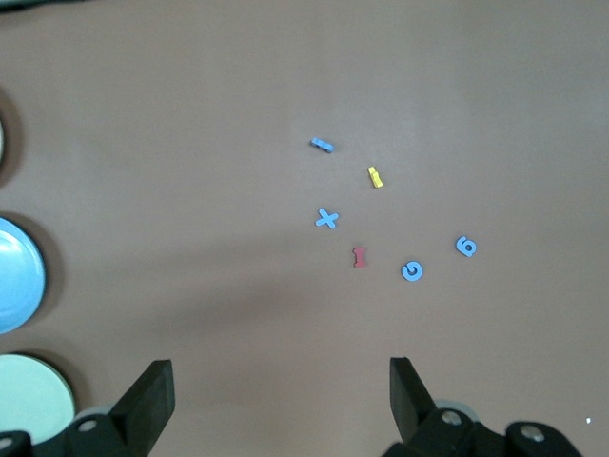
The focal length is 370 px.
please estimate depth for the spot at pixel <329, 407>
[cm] 63.1
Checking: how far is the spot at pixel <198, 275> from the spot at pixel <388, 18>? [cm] 50.5
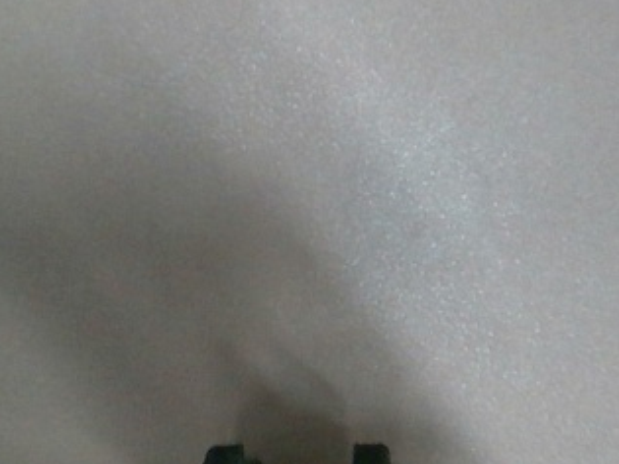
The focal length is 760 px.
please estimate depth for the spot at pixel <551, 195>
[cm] 16.4
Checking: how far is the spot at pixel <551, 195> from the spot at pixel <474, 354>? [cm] 3.9
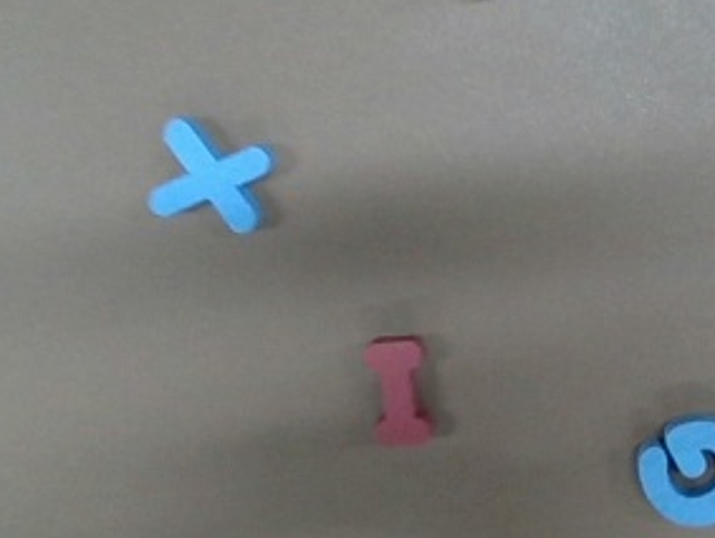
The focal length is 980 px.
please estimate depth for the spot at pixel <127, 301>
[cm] 30.5
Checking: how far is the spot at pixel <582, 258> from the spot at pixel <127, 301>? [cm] 13.7
